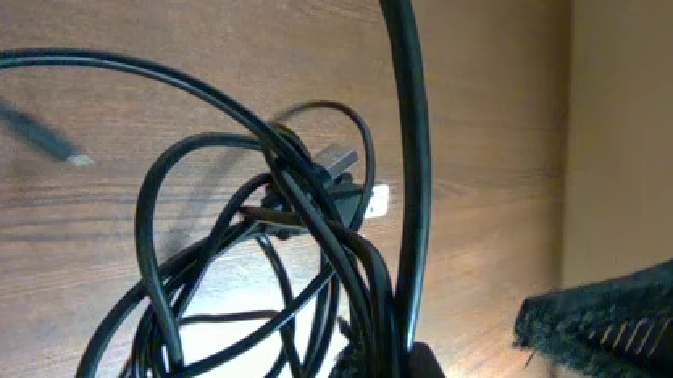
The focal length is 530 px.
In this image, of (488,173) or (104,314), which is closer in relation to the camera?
(104,314)

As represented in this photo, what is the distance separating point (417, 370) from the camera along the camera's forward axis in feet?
0.260

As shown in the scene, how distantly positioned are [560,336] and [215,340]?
30.6 cm

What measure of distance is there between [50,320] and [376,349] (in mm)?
294

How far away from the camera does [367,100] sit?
504 millimetres

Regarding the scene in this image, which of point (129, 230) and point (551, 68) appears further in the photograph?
point (551, 68)

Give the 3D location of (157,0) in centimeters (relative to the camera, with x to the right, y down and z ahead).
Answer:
(-11.4, -12.2, 35.2)

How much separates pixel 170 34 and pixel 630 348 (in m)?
0.324

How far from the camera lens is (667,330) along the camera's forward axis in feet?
0.498

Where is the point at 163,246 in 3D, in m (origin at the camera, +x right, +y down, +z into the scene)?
(-0.115, 0.039, 0.370)

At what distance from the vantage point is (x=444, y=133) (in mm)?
603

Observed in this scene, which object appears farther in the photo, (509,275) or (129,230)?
(509,275)

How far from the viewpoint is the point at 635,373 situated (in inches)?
6.22

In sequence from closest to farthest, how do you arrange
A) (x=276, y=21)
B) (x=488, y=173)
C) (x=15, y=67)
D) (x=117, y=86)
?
(x=15, y=67)
(x=117, y=86)
(x=276, y=21)
(x=488, y=173)

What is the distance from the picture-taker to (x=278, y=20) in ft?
1.382

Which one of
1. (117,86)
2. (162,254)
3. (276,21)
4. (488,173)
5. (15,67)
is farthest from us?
(488,173)

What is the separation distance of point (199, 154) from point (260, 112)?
0.191 feet

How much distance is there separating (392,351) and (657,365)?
0.124m

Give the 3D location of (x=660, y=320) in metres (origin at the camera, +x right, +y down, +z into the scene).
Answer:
(0.100, 0.041, 0.150)

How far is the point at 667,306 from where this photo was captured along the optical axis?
0.147 metres

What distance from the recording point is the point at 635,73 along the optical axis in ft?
2.703

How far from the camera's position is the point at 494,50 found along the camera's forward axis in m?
0.681

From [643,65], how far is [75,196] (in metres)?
0.849
